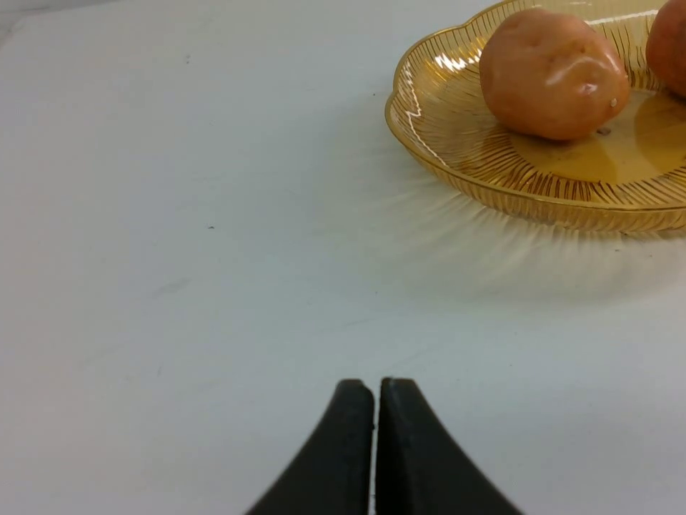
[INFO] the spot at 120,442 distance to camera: 26.8 centimeters
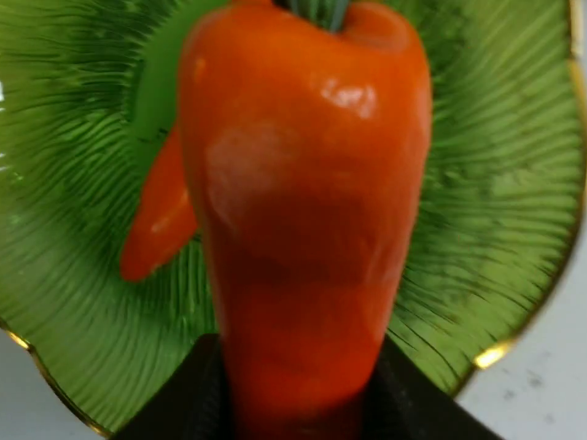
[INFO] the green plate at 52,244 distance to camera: 24.9 centimeters
